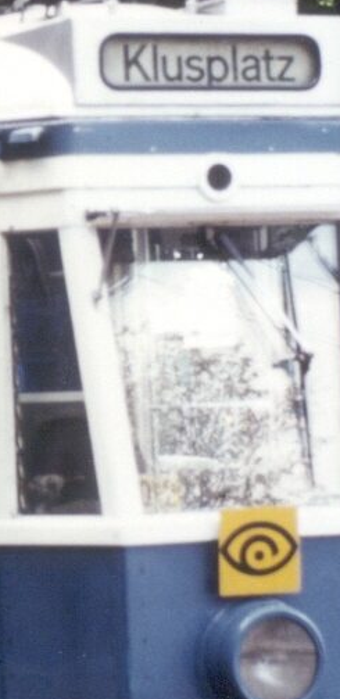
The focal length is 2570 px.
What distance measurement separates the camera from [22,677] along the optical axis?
22.7 ft

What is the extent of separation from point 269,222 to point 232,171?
196 millimetres

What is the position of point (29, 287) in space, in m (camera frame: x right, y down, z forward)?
(-0.38, -0.17, 6.98)

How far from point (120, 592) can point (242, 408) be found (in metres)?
0.66

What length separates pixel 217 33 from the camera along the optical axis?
23.4 feet

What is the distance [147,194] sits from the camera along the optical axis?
6902mm

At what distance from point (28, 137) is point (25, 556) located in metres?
1.13

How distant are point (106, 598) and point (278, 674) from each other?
51 centimetres

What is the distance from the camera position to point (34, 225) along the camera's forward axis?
6936 millimetres

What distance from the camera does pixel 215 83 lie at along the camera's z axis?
23.3 feet

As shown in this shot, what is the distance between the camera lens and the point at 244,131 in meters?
7.07

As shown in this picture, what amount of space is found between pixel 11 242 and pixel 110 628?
1.10m

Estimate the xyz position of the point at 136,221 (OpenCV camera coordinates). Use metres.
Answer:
(-0.09, -0.34, 6.89)

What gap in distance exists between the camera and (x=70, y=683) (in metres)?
6.80

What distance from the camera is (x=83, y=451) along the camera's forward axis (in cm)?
688

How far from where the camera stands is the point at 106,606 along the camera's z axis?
6723mm

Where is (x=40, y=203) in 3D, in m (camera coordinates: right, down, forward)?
(-0.35, -0.39, 6.92)

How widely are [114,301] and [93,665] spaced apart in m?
0.97
